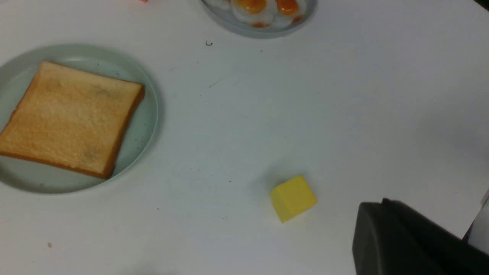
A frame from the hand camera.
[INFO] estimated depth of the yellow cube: 361 millimetres
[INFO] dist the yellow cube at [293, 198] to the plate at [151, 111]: 192 millimetres
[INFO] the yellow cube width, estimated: 45 millimetres
